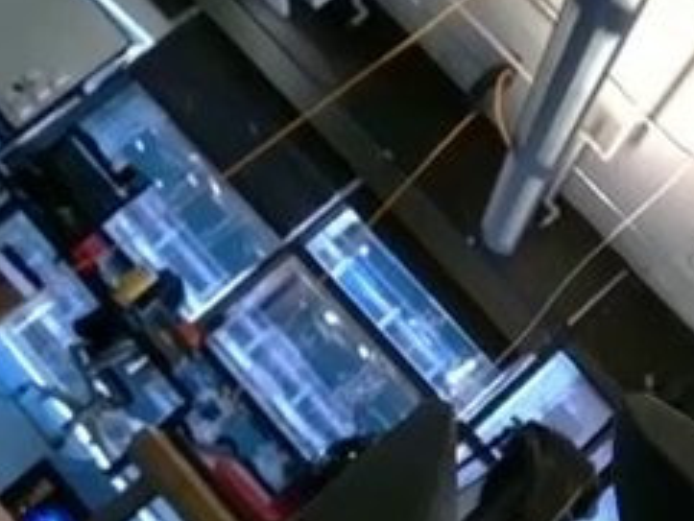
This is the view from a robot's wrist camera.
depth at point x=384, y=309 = 17 ft.
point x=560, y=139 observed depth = 12 ft.
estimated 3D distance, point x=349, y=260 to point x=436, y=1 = 5 ft.
